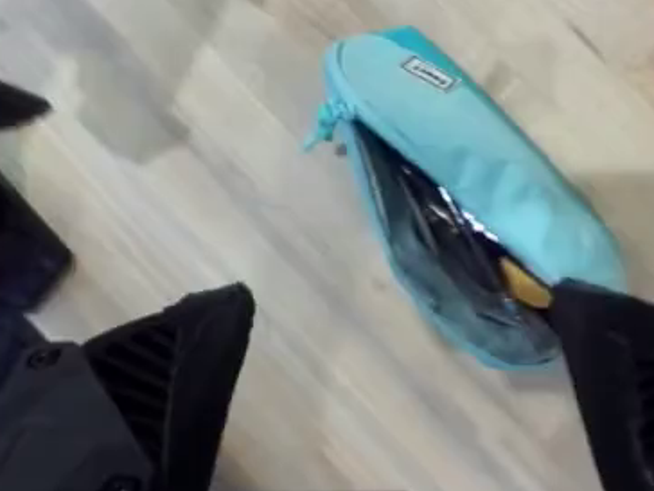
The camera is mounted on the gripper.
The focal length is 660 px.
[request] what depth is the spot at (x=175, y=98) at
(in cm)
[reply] 49.7 cm.
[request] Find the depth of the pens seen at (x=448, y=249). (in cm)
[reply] 39.3 cm.
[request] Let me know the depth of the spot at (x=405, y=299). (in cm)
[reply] 45.7 cm.
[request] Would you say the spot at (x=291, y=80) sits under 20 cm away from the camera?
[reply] No.
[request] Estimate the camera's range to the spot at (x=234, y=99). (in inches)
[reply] 19.0 in.
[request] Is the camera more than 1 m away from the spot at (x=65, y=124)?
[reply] No.
